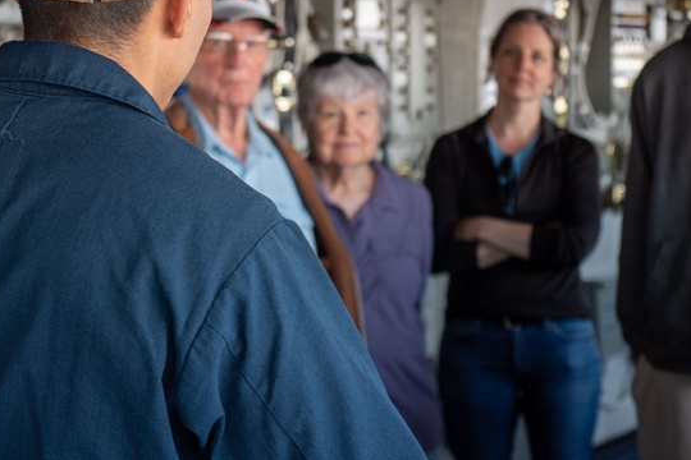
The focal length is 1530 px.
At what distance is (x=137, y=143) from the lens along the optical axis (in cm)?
122

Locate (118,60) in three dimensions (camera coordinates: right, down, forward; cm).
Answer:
(-19, -14, 130)

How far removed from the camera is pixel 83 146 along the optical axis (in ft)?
4.00

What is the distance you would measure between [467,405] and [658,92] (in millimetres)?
906

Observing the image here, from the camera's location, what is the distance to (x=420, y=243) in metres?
3.32

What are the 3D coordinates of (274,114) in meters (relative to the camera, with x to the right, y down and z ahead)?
(-0.23, -0.37, 4.86)

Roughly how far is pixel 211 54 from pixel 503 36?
1.09m

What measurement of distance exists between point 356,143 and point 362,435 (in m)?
2.05

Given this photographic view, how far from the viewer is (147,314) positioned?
3.88 feet

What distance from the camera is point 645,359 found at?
3.31m

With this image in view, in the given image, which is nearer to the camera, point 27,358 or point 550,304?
point 27,358

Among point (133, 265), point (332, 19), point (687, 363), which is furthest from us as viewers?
point (332, 19)

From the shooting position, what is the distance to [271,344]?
46.6 inches

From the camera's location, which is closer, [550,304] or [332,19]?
[550,304]

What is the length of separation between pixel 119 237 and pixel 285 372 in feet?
0.54

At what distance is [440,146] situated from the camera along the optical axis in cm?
376

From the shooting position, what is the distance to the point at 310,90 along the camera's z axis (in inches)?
130

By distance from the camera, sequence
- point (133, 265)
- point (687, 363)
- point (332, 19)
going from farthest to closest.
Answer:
point (332, 19) → point (687, 363) → point (133, 265)

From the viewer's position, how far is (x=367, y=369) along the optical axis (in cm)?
126

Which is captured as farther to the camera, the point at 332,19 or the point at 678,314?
the point at 332,19

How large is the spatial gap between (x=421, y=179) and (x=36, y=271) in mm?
4523

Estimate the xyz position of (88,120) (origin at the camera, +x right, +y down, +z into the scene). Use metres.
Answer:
(-0.21, -0.09, 1.24)

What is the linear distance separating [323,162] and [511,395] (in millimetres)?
796
